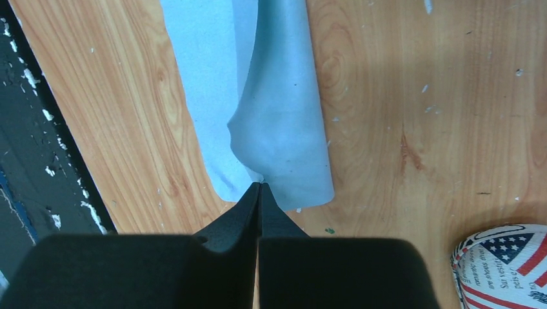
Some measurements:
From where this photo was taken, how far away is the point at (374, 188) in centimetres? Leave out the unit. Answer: 16.1
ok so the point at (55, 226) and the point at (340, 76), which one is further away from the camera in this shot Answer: point at (55, 226)
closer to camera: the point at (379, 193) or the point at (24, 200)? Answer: point at (379, 193)
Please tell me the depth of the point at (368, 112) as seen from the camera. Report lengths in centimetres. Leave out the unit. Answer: 14.5
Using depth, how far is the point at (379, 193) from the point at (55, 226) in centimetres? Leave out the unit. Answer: 23.9
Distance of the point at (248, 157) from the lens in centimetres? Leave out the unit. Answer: 16.1
